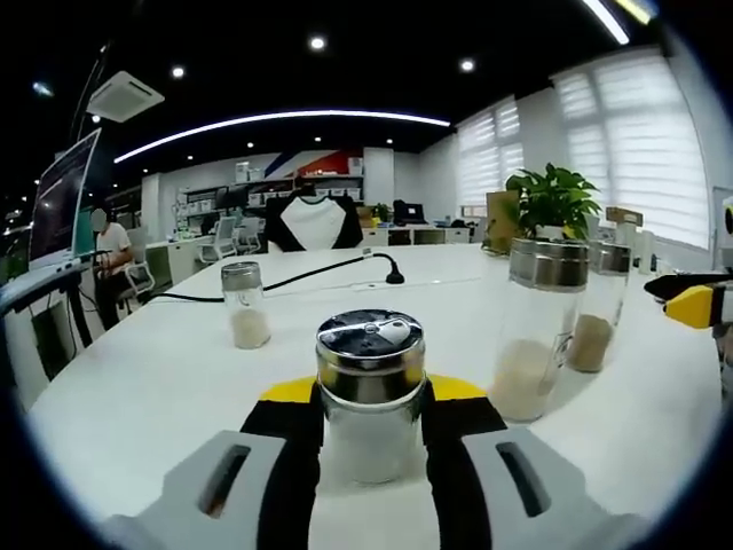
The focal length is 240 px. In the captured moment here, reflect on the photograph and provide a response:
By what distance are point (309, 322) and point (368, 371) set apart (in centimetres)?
23.6

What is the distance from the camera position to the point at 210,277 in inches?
21.31

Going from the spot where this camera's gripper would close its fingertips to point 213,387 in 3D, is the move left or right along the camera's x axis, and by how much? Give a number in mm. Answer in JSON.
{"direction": "left", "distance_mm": 137}

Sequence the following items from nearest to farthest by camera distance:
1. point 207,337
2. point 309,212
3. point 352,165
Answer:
point 207,337 < point 309,212 < point 352,165

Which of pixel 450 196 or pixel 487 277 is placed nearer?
pixel 487 277

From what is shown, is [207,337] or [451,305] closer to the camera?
[207,337]

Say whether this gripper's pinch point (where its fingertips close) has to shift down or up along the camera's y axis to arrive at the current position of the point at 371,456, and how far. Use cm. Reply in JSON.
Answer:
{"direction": "down", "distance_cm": 3.3}

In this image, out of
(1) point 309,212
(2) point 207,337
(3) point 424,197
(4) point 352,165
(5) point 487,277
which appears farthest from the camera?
(3) point 424,197

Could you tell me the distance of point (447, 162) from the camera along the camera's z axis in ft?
13.857

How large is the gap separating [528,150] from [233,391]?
10.644 feet

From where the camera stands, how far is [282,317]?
31.4 centimetres

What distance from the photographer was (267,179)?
4457 millimetres

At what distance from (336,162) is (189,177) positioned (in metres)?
3.603

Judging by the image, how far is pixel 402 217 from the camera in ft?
10.782

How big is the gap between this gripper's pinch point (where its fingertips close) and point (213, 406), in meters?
0.135

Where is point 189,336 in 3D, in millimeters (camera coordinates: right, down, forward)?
(-239, 83, 235)

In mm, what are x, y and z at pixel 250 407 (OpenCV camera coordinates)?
(-94, 102, 144)

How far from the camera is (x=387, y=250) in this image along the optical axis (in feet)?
3.172

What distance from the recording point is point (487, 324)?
27.9 centimetres

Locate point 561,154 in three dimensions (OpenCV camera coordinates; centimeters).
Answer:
(197.5, -124.3, 173.8)

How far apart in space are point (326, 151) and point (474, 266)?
5.055m

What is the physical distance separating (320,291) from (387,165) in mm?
5185

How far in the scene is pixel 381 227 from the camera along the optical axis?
2.856 meters

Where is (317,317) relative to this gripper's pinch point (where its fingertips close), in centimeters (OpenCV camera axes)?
(-7.4, 1.2, 19.1)

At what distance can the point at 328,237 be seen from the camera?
109.5 cm

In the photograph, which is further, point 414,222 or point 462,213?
point 462,213

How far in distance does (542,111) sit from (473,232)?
77.03 inches
